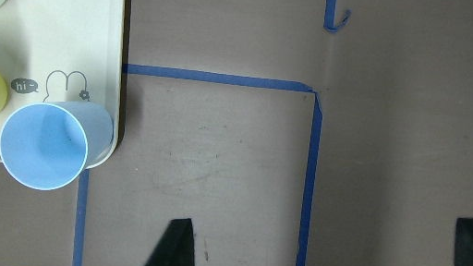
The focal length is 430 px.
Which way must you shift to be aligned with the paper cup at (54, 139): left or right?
left

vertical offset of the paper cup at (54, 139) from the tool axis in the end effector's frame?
Down: 1.6 inches

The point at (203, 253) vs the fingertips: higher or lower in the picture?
Lower

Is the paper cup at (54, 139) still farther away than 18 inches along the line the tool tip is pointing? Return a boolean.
False

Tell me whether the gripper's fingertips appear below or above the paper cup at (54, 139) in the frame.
Below

